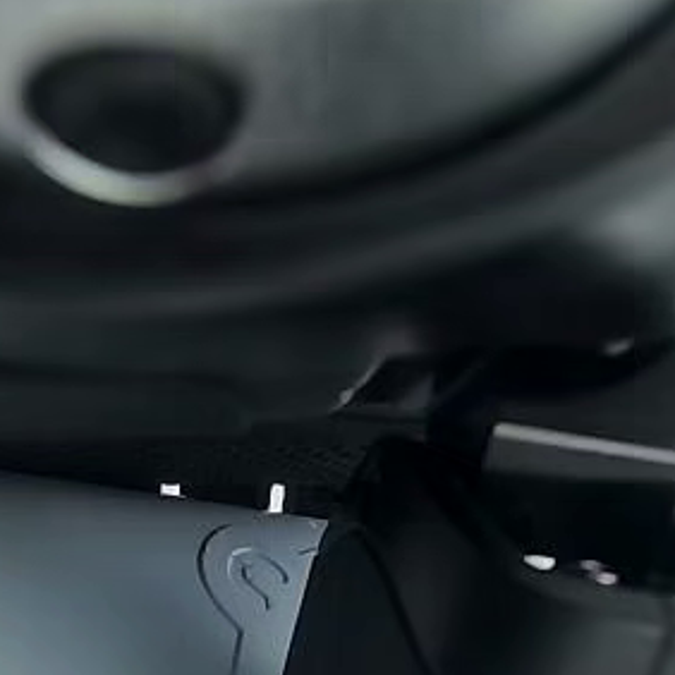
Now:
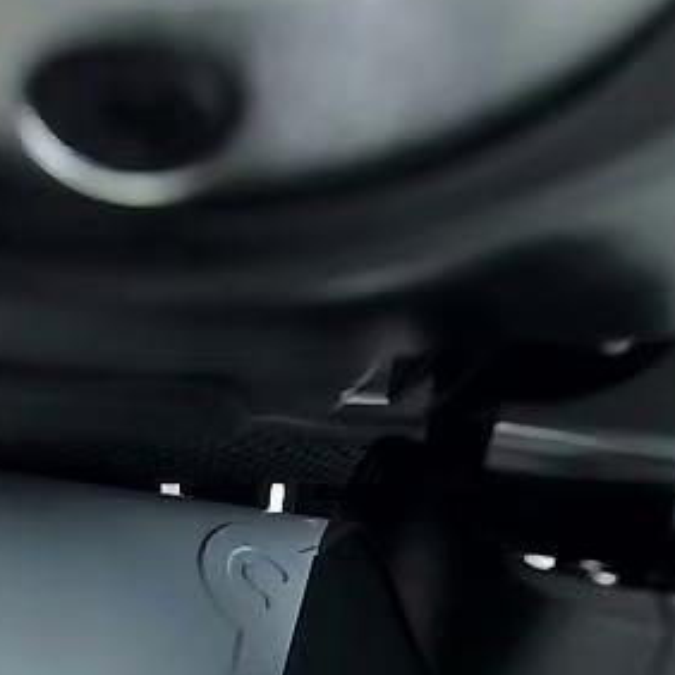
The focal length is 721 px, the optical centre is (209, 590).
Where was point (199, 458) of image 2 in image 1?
on the gripper
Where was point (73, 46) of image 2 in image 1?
on the gripper
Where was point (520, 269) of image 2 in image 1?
on the gripper
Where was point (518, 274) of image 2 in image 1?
on the gripper
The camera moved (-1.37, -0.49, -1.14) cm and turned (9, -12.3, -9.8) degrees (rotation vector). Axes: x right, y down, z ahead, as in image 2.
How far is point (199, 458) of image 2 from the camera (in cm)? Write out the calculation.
Match in image 1: it moves with the camera, so can't triangulate
Depth ~ 8.6 cm
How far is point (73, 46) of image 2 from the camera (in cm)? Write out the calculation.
Match in image 1: it moves with the camera, so can't triangulate
Depth ~ 4.3 cm
